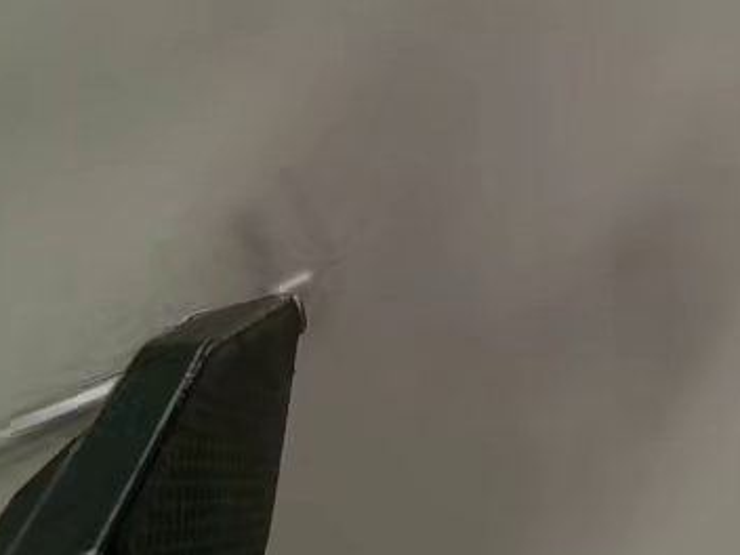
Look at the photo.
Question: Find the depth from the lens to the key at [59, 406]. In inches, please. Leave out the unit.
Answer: 5.8

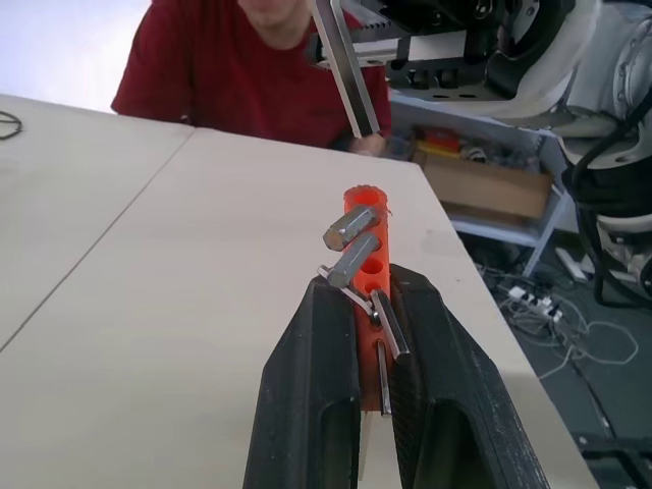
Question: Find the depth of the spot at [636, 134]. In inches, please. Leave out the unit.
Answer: 8.0

